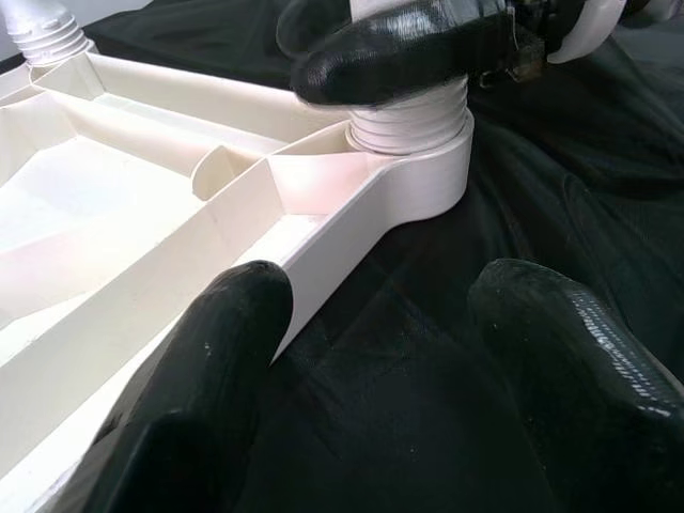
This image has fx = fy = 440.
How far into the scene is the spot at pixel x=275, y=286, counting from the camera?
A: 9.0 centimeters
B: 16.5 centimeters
A
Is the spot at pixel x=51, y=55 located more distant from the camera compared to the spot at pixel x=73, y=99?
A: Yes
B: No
A
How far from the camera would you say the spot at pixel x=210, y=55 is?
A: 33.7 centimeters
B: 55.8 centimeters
A
